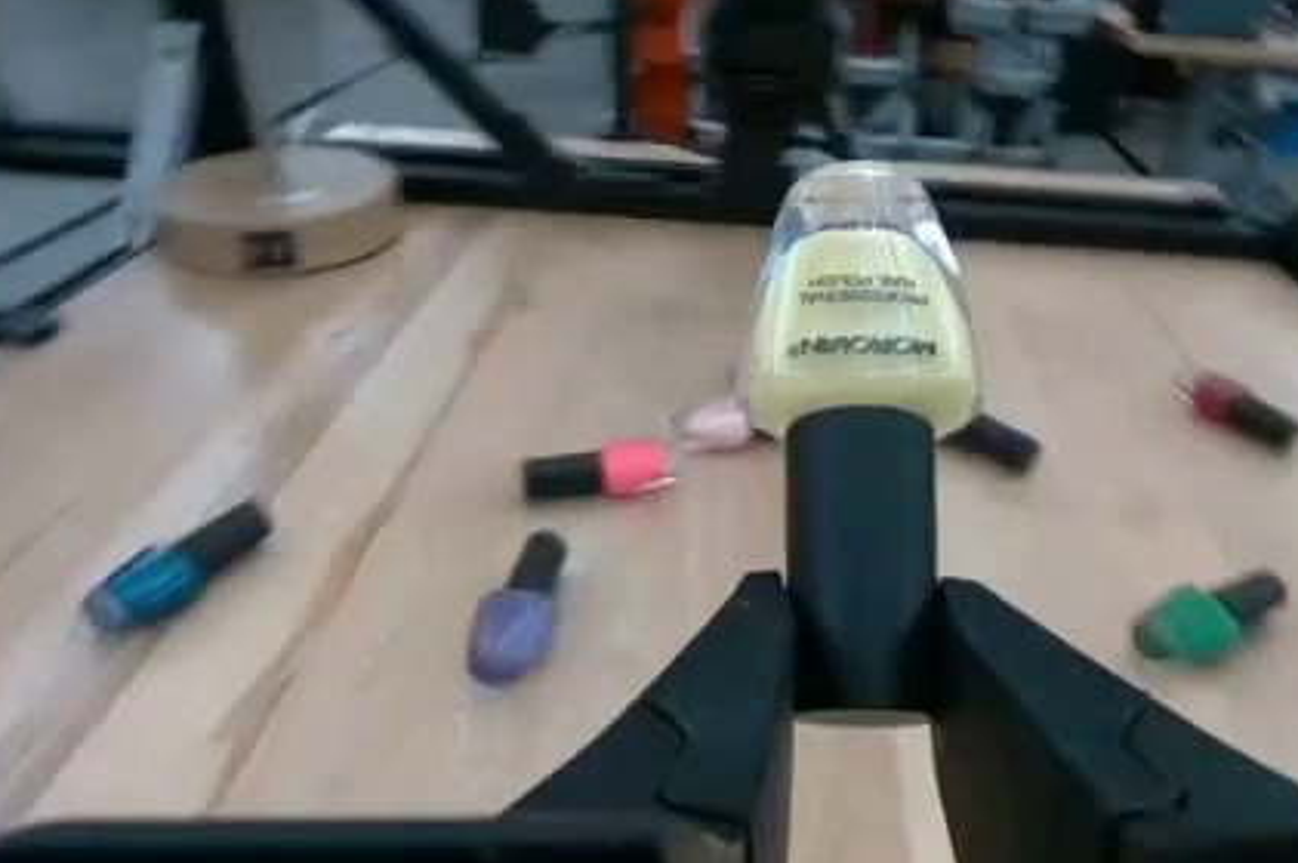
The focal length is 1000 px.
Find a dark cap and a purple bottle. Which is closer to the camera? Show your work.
Dark cap: pixel (559, 476), depth ≈ 39.2 cm
Purple bottle: pixel (513, 636), depth ≈ 31.1 cm
Comparison: 31.1 < 39.2
Closer: purple bottle
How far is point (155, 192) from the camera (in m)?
0.592
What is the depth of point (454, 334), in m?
0.517
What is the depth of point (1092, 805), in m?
0.060
